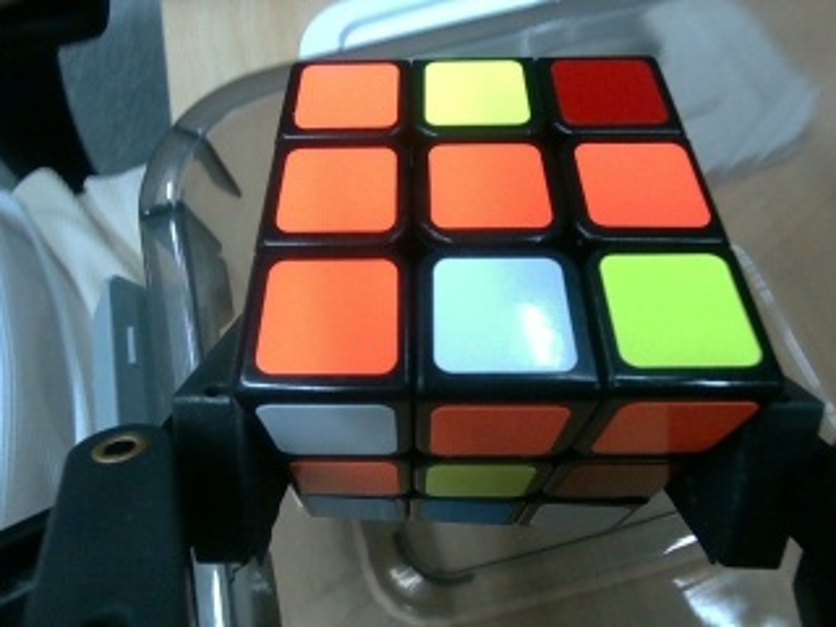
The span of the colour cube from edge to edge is 62 millimeters.
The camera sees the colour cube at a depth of 67 millimeters.
